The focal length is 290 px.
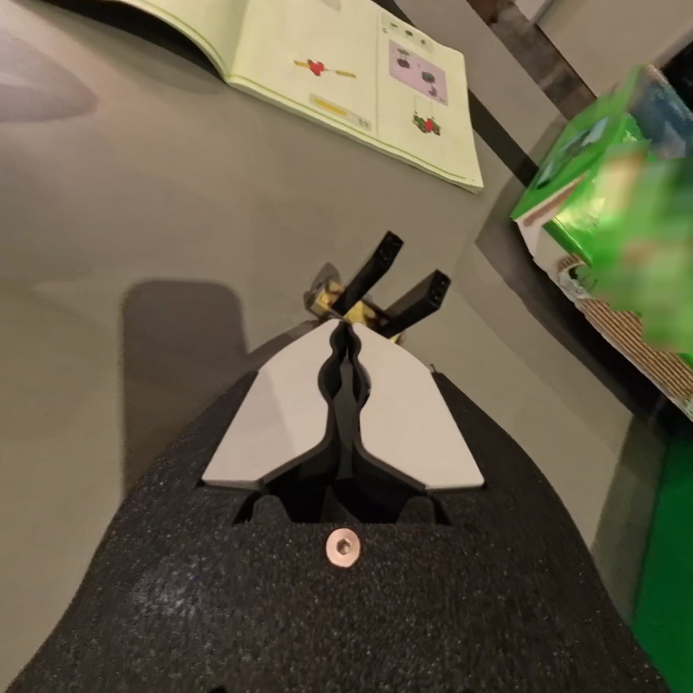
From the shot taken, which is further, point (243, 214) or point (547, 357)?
point (547, 357)

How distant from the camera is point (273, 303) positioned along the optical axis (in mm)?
150

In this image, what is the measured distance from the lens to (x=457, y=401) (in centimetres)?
8.5

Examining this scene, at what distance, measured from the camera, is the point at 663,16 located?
82.72 inches

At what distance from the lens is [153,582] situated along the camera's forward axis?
0.148 feet

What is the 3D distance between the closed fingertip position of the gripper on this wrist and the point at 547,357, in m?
0.174

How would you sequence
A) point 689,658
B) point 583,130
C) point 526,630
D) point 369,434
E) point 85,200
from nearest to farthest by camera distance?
1. point 526,630
2. point 369,434
3. point 85,200
4. point 689,658
5. point 583,130

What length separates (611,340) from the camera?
0.200 meters

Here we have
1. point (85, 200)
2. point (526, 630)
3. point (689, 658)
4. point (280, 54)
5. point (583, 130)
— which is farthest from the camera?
point (583, 130)

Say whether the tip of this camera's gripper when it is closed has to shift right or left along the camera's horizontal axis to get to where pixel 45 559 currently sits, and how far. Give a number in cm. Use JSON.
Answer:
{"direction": "left", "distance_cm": 9.8}

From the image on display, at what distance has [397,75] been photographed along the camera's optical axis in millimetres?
247

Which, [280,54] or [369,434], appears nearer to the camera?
[369,434]

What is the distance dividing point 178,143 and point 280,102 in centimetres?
7.4

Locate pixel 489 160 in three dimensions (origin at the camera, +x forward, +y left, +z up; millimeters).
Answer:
(270, -133, 173)

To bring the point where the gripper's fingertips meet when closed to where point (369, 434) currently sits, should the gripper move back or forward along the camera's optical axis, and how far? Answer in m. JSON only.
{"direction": "back", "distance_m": 0.069}

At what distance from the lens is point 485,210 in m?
0.245

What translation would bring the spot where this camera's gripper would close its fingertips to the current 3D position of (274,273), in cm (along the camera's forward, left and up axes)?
(1.1, 3.8, 2.9)

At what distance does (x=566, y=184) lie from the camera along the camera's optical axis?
0.689 feet

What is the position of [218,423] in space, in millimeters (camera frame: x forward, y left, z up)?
(77, 34, -20)

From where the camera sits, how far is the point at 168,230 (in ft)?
0.456

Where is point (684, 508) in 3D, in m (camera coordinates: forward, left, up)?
(0.205, -0.238, -0.114)

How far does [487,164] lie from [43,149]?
30.7 centimetres

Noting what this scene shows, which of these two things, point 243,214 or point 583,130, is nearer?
point 243,214

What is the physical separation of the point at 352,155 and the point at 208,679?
24.2 cm

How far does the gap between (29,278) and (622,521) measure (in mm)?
360

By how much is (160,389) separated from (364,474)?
95mm

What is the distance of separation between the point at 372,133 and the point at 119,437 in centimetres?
23.9
